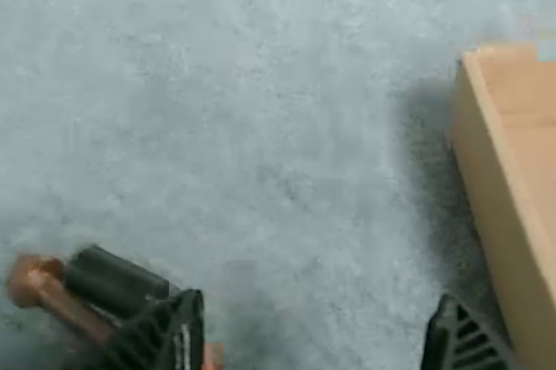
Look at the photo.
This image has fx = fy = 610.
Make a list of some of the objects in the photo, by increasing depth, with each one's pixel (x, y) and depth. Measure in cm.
1. black cylinder: [118, 286], 20.1 cm
2. copper bolt: [33, 280], 20.9 cm

